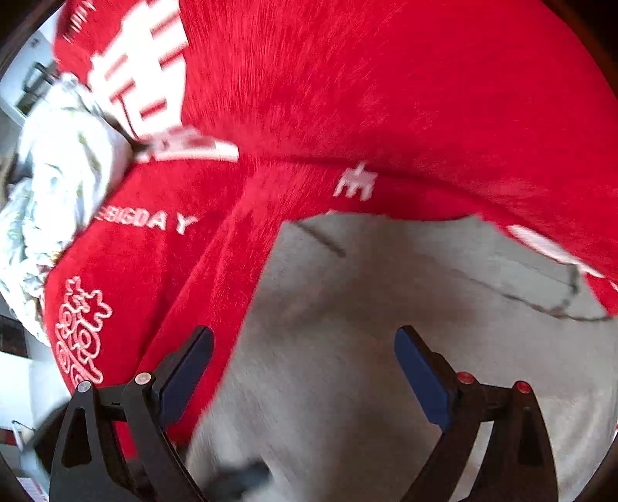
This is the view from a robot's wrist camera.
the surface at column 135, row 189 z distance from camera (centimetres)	30.4
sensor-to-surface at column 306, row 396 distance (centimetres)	13.3
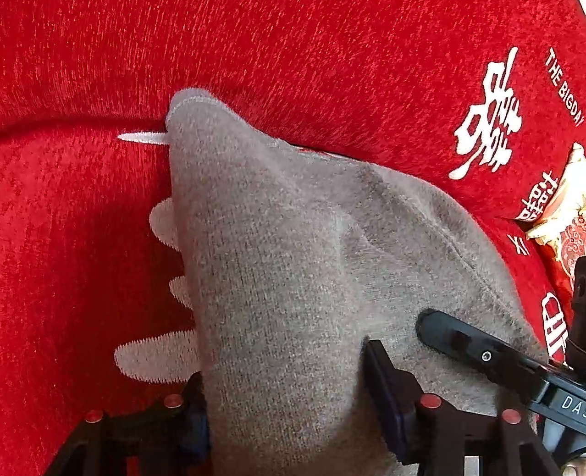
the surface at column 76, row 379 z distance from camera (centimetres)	9.2
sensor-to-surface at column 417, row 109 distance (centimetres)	23.0
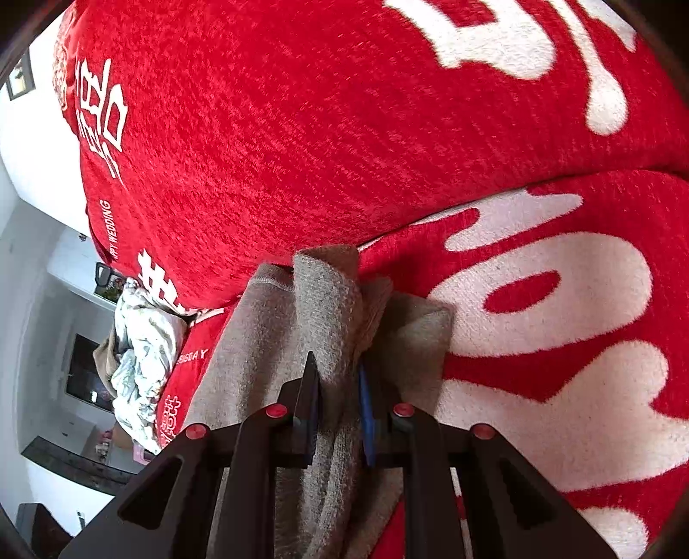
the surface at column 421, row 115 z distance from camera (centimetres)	9.8
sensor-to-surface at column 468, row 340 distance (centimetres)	12.4
